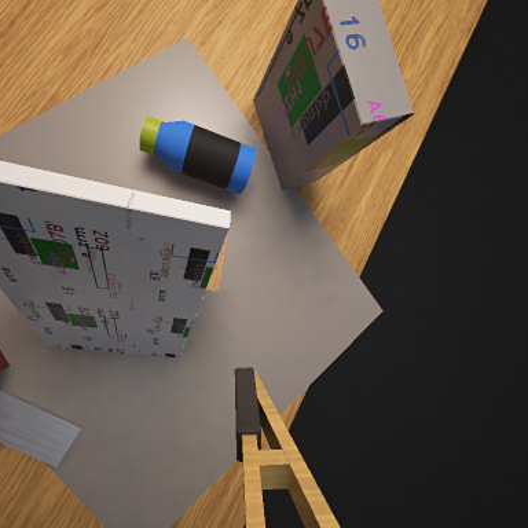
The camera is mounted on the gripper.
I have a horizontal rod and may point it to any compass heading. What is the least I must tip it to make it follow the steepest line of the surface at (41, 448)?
approx. 0°
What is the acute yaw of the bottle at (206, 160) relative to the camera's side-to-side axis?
approx. 15°
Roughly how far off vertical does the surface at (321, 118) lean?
approx. 0°
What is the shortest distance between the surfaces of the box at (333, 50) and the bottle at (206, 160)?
approx. 3 cm
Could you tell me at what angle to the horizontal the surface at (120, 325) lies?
approx. 59°
